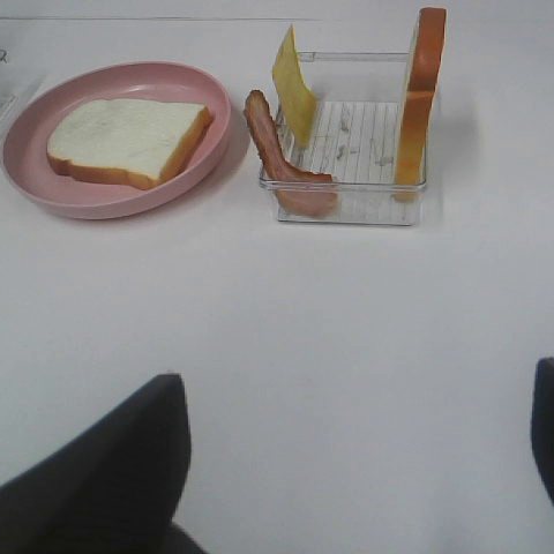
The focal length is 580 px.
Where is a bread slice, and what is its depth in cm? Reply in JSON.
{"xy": [121, 141], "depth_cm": 52.0}
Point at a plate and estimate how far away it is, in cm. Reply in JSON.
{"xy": [164, 81], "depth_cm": 60.0}
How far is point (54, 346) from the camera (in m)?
0.414
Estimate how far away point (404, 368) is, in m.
0.390
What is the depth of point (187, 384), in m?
0.390
